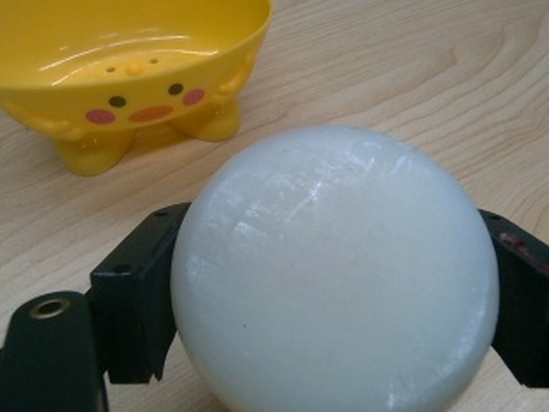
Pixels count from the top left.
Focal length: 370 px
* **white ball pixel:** (333, 265)
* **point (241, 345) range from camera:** 7cm.
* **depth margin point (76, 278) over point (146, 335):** 8cm.
